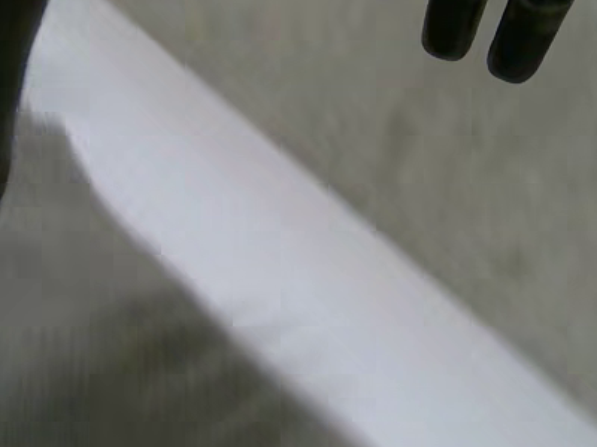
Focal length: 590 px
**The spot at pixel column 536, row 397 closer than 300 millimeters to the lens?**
Nope.

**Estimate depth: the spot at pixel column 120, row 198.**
Approx. 451 millimeters.

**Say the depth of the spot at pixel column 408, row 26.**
Approx. 635 millimeters.

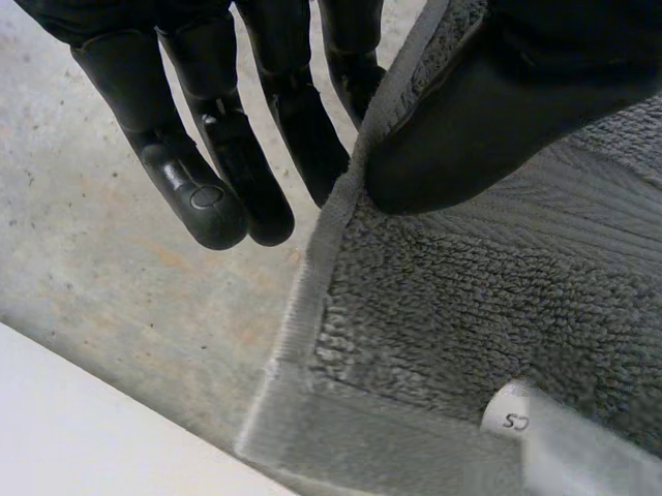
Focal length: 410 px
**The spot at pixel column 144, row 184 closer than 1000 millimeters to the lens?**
Yep.

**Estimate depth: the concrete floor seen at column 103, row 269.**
Approx. 659 millimeters.

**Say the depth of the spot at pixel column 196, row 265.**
Approx. 665 millimeters.

